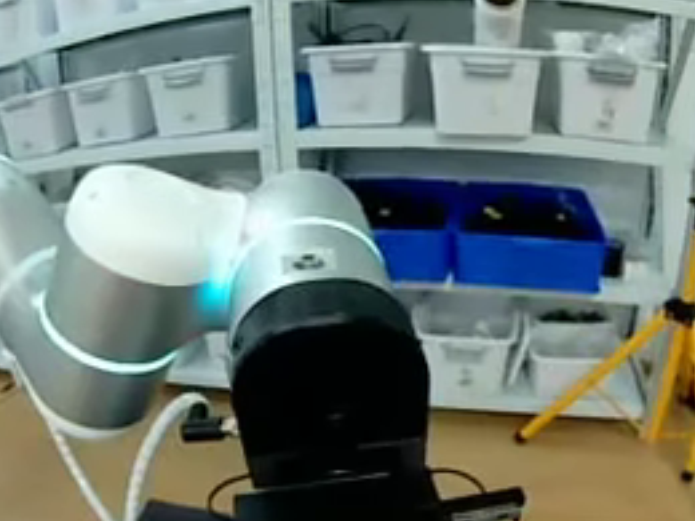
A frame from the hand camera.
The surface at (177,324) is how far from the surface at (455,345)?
That's roughly 1.42 m.
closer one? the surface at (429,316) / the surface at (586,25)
The surface at (586,25) is closer to the camera.
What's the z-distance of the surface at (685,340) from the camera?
1.35 m from the camera.
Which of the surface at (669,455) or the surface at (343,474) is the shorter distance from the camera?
The surface at (343,474) is closer to the camera.
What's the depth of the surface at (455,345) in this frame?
Maybe 1.66 m.
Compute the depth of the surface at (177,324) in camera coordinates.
I'd estimate 0.32 m.
